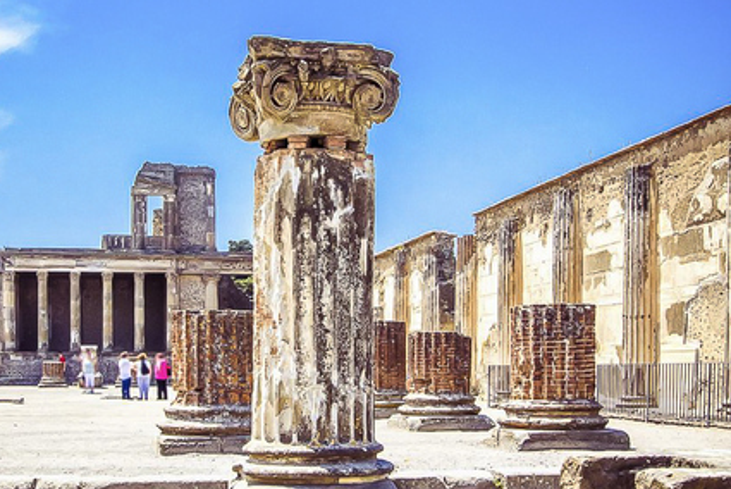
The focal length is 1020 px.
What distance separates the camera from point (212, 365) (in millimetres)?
10649

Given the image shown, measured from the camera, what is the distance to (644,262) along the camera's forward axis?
65.1 feet

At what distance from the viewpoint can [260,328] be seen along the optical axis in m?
6.91

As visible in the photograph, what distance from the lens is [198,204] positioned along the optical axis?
2102 inches

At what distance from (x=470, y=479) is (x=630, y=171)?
1360cm

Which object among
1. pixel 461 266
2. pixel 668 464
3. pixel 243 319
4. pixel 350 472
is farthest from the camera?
pixel 461 266

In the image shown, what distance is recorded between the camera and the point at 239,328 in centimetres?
1071

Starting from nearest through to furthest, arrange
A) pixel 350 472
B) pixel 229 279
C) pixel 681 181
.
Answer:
pixel 350 472 < pixel 681 181 < pixel 229 279

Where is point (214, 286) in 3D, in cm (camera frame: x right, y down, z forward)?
(-745, 207, 4990)

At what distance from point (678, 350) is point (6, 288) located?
35.8 meters

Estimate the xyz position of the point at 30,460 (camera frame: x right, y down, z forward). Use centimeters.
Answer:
(-303, 195, 910)

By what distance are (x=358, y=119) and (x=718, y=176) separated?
12565 millimetres

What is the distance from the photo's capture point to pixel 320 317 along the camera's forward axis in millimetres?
6757

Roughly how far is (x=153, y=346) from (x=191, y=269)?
4796 millimetres

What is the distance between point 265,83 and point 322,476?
102 inches

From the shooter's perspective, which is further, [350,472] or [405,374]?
[405,374]

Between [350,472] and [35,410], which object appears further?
[35,410]

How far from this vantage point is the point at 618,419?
715 inches

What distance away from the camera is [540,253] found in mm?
24725

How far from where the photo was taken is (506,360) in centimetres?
2611

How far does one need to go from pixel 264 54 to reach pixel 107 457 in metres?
4.76

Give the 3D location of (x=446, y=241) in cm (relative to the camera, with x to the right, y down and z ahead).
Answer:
(239, -8, 3072)

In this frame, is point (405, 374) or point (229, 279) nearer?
point (405, 374)
